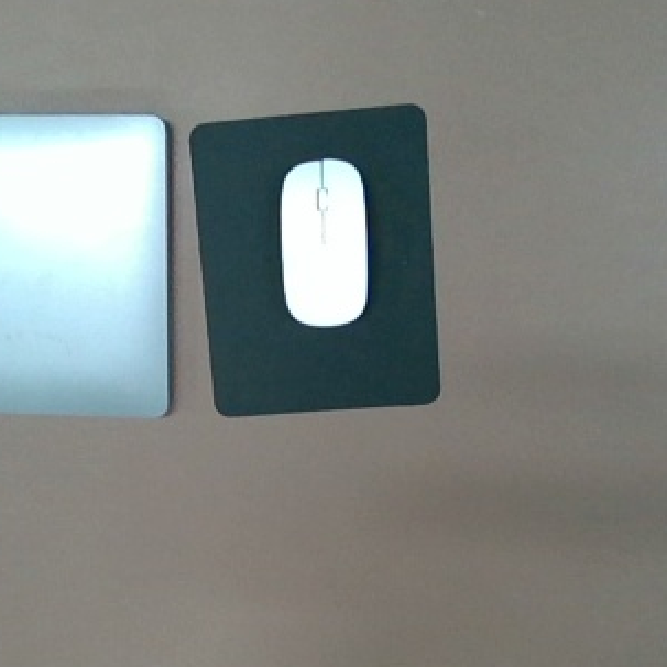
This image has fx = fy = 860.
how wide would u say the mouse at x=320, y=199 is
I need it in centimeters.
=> Around 6.0 cm across.
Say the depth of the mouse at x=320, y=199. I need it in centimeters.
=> Roughly 58.8 cm from the viewpoint.
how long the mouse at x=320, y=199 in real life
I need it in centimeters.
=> I make the mouse at x=320, y=199 about 11.5 cm.
